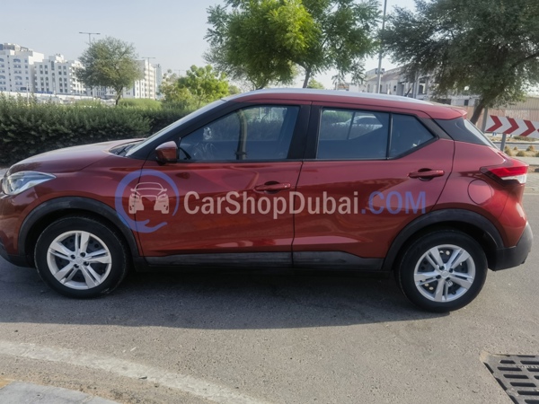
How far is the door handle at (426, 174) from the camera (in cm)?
286.3
